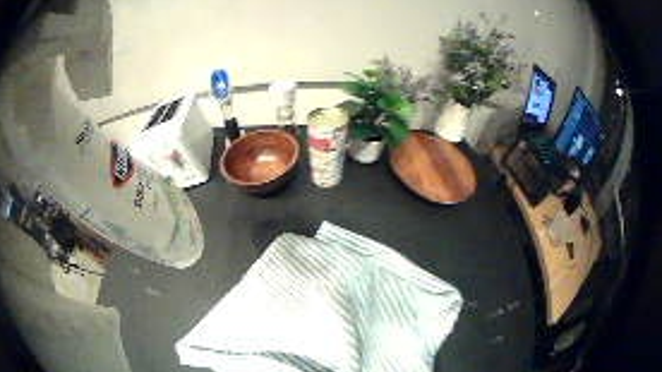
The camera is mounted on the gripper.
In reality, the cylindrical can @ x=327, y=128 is 6.7 cm wide.
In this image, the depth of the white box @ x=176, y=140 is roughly 35.2 cm.
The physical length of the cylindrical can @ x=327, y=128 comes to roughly 17.3 cm.
